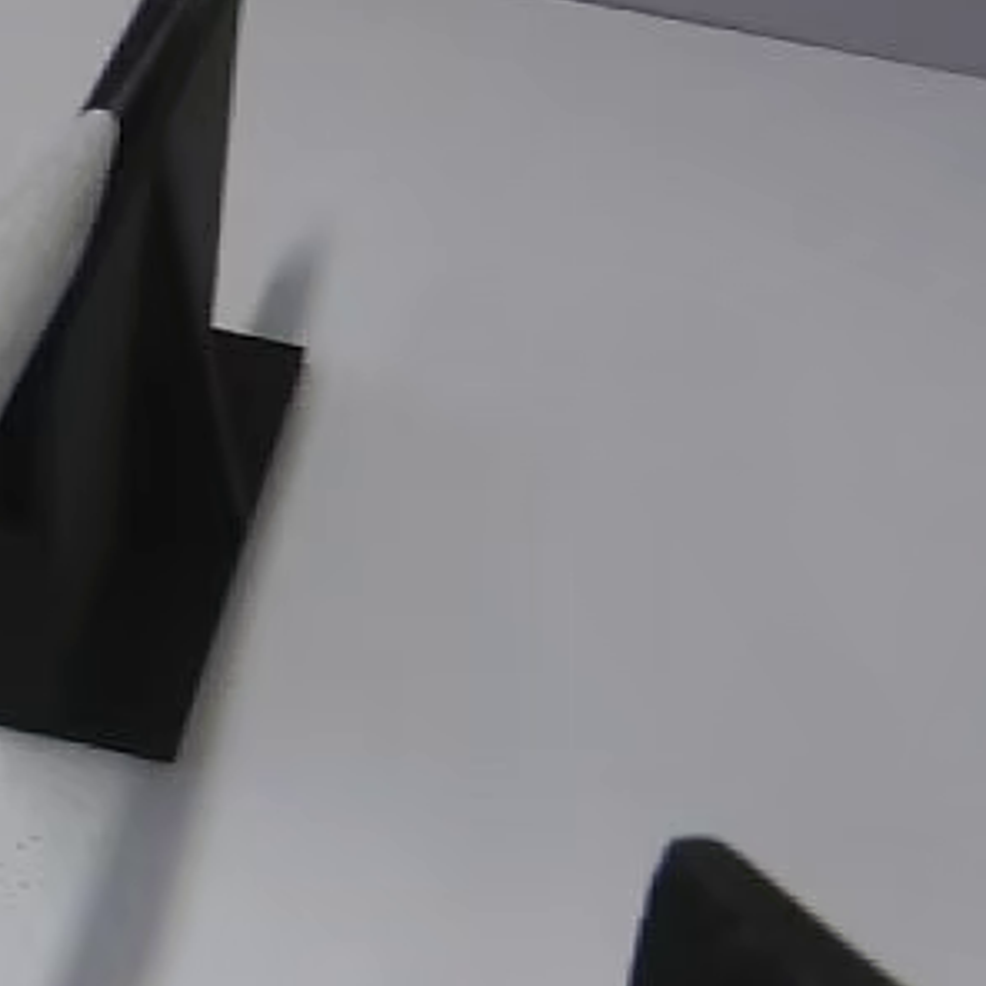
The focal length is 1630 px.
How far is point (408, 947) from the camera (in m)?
0.380
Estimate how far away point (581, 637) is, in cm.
44.4
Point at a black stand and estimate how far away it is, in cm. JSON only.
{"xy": [68, 604], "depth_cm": 38.0}
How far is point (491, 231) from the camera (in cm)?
55.6
